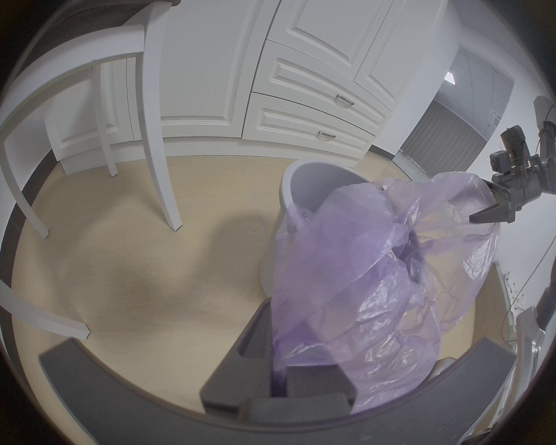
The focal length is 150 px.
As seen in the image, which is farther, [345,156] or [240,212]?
[345,156]

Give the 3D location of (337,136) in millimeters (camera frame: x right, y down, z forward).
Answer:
(305, -441, 666)

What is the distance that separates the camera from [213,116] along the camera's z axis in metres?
0.424

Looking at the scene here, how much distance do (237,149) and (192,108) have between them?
0.244m

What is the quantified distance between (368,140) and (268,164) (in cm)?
65.6

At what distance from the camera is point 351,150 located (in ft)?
2.568

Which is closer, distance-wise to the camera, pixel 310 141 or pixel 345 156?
pixel 310 141

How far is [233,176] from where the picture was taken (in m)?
0.513

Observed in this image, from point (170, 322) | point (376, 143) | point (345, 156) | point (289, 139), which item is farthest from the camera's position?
point (376, 143)

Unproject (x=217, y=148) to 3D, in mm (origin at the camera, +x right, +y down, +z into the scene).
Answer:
(-239, -297, 540)

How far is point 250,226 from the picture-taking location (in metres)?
0.403

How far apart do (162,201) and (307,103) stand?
0.594 metres

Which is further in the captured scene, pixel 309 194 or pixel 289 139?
pixel 289 139

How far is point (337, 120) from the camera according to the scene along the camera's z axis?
587mm

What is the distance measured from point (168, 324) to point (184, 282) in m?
0.089

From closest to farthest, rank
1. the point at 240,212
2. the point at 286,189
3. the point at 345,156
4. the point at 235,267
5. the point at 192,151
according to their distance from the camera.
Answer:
the point at 286,189, the point at 235,267, the point at 240,212, the point at 192,151, the point at 345,156

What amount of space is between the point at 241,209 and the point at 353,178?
30.6 cm

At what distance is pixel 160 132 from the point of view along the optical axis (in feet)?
0.537

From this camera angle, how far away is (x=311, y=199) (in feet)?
0.854

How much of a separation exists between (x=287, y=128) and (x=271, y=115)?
0.096 metres

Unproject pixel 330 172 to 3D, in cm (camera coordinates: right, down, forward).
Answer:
(9.1, -8.7, 24.2)

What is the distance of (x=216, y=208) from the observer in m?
0.404

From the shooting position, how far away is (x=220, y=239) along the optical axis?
0.351 metres
